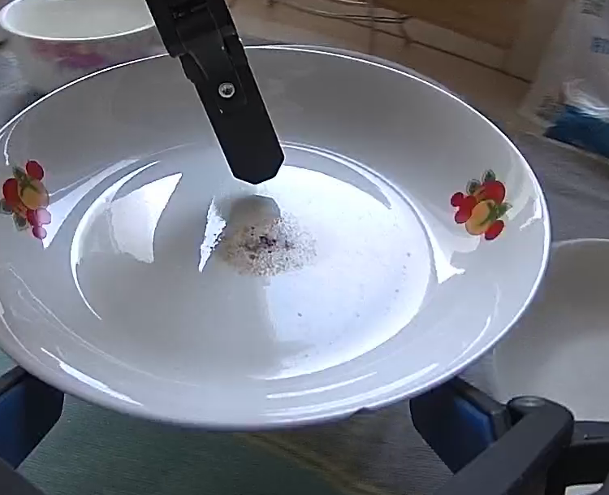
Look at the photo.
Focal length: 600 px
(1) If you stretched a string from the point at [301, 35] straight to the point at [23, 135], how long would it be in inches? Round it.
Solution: around 15 inches
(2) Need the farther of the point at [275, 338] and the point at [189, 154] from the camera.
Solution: the point at [189, 154]
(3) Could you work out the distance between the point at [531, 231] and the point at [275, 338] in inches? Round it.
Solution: around 3 inches
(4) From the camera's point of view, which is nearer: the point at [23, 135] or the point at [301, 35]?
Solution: the point at [23, 135]
